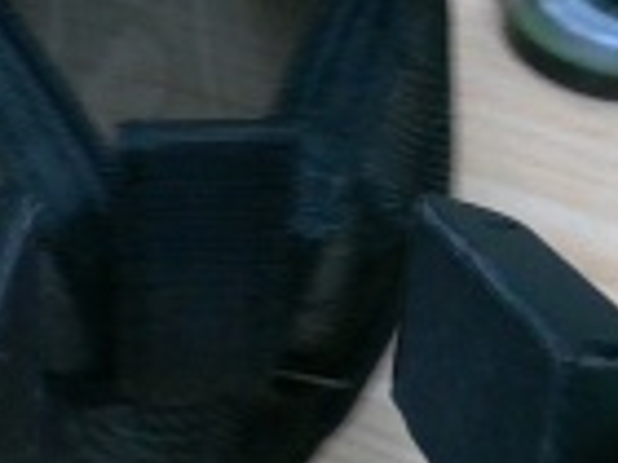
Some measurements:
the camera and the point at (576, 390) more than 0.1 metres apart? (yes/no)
No.

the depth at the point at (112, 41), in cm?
23.1 centimetres.

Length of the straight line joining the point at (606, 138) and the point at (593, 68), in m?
0.018 metres.

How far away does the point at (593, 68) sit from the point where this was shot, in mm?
245 millimetres.

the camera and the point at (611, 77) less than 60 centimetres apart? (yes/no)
Yes.

